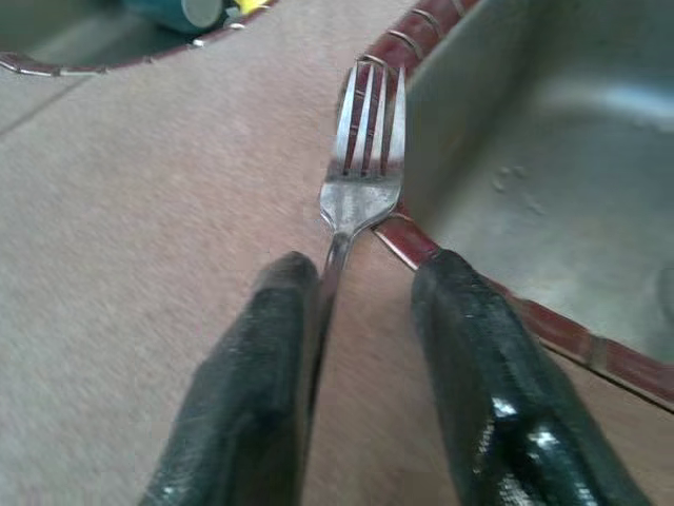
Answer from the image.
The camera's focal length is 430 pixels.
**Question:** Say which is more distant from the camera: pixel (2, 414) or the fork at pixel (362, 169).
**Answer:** the fork at pixel (362, 169)

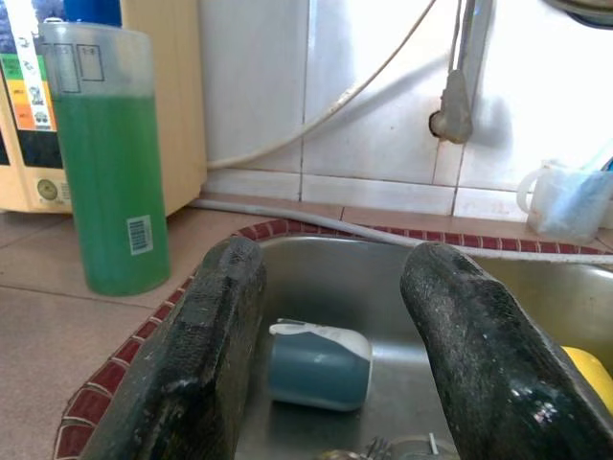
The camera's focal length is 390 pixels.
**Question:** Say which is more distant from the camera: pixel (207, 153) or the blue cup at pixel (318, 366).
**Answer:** pixel (207, 153)

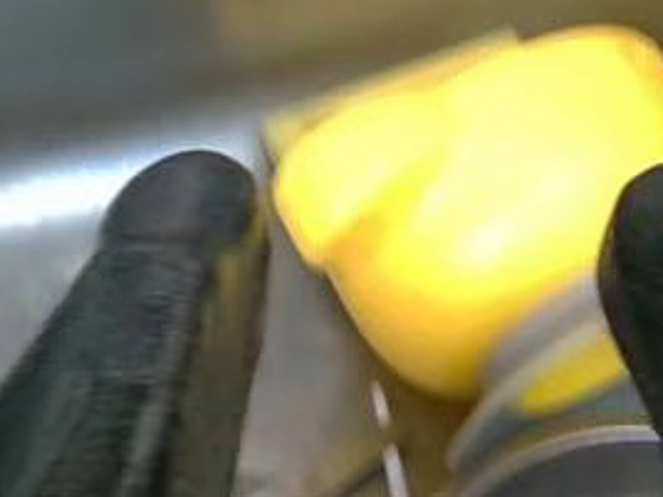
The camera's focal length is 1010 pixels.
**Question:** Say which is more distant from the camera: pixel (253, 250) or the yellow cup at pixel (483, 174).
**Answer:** the yellow cup at pixel (483, 174)

